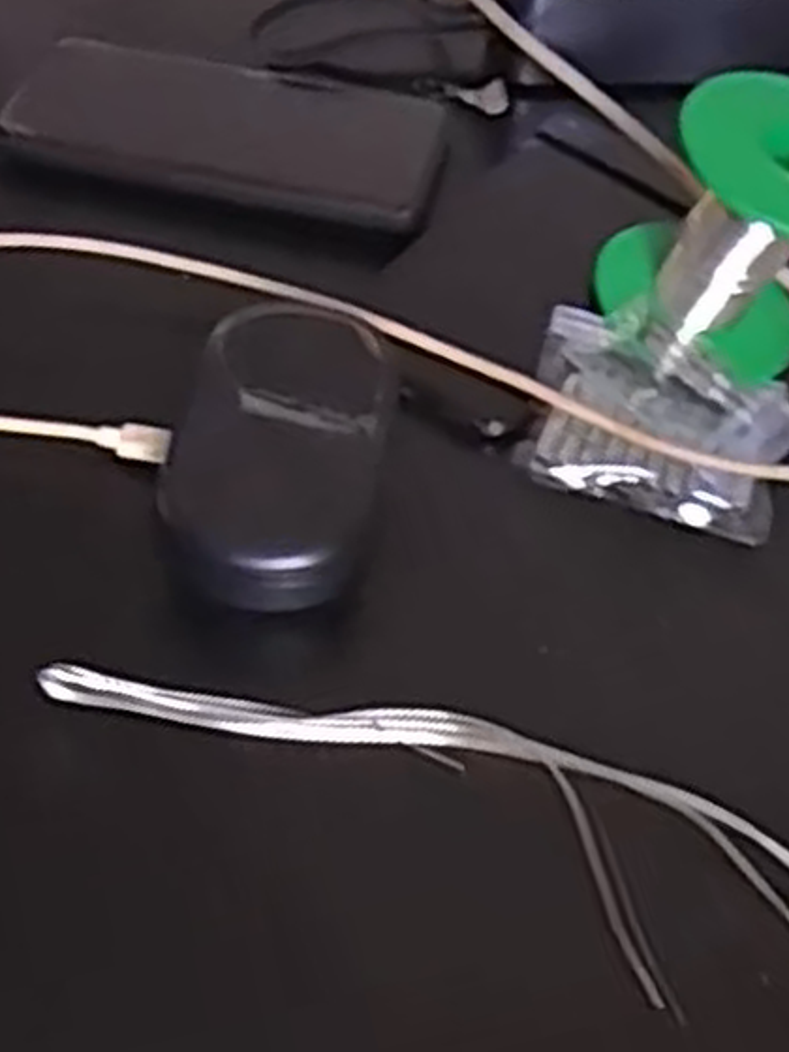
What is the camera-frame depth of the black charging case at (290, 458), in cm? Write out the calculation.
Opposite edges: (276, 303), (276, 615)
Physical size parallel to the image plane ≈ 9.1 cm
Size in the image = 615 - 303 = 312 px
Focal length ≈ 1430 px
Distance = focal length · physical size / size in the image = 1430 · 9.1 / 312 = 41.7 cm
